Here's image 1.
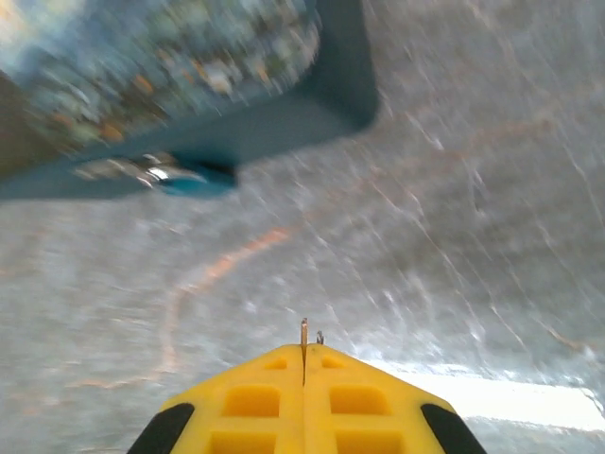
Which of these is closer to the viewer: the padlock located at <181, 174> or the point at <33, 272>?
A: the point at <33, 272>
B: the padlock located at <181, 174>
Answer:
B: the padlock located at <181, 174>
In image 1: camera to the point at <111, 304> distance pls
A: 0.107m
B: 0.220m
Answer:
B: 0.220m
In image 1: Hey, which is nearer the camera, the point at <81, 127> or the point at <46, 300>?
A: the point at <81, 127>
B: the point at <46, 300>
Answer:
A: the point at <81, 127>
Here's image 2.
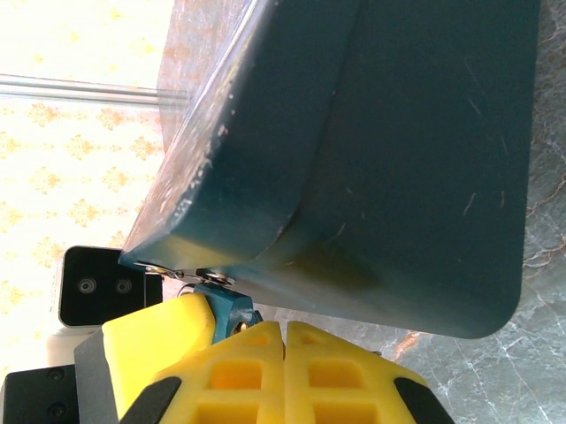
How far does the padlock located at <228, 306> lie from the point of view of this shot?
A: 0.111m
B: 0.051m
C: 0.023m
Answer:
A: 0.111m
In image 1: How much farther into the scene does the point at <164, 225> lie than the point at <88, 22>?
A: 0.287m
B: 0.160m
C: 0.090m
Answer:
C: 0.090m
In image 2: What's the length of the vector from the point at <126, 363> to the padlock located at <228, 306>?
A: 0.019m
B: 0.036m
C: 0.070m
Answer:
B: 0.036m
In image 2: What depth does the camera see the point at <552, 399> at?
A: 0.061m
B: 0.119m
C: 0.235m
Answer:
B: 0.119m
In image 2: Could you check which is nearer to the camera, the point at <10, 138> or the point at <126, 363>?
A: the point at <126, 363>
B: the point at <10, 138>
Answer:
A: the point at <126, 363>
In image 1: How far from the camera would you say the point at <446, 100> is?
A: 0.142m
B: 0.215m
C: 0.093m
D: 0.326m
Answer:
A: 0.142m
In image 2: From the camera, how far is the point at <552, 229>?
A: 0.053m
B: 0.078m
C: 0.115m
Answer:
C: 0.115m
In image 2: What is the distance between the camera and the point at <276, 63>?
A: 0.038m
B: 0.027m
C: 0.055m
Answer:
C: 0.055m
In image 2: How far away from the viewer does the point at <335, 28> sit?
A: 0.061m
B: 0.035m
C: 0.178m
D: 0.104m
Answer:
A: 0.061m
